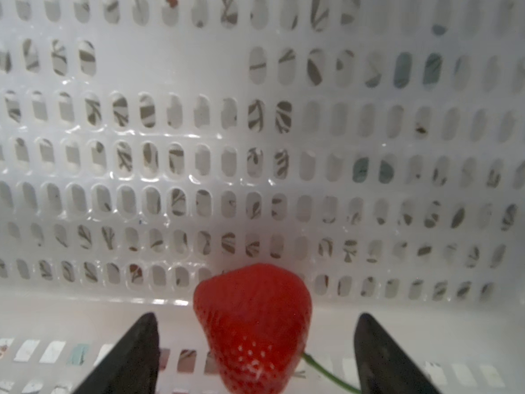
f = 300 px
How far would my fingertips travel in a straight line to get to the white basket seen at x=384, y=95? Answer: Around 3.3 in, I'd say.
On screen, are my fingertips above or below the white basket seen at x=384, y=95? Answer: The fingertips appear below the white basket seen at x=384, y=95 in the picture.
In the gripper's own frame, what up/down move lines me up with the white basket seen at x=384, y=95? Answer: You'd move 2.4 in up.
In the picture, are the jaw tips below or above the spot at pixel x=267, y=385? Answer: The jaw tips appear above the spot at pixel x=267, y=385 in the picture.
